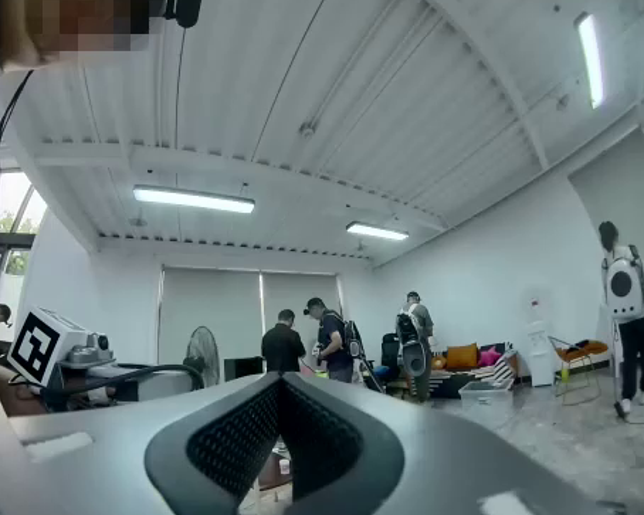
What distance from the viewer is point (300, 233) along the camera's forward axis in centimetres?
345.6

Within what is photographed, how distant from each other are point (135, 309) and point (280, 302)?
8.031ft

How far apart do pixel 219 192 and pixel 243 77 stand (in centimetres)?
131.6

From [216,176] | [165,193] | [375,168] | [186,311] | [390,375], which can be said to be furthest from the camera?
[390,375]

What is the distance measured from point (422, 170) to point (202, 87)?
2.382m

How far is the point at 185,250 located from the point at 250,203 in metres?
1.887

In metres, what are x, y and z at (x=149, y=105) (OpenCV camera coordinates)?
(-1.221, -1.166, 1.100)

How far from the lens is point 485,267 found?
3.084 metres

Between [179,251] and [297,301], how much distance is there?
228.4cm

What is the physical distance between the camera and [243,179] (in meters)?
2.001

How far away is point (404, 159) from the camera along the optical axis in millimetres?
2227

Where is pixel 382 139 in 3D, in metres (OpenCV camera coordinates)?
(0.598, -1.119, 1.937)

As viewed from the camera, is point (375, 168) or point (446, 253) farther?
point (446, 253)

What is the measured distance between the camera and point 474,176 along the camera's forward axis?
8.578 feet

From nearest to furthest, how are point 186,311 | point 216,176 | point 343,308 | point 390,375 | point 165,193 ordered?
point 165,193 → point 216,176 → point 186,311 → point 390,375 → point 343,308

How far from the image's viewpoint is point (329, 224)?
10.992 feet

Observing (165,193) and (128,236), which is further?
(128,236)

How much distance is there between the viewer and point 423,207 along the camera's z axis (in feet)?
10.650

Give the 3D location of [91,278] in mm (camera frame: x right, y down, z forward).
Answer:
(-3506, 291, 2178)

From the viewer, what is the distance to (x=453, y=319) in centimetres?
344.1

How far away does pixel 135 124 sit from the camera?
3.852ft

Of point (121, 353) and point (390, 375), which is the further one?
point (390, 375)

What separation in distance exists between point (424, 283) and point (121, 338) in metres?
5.272
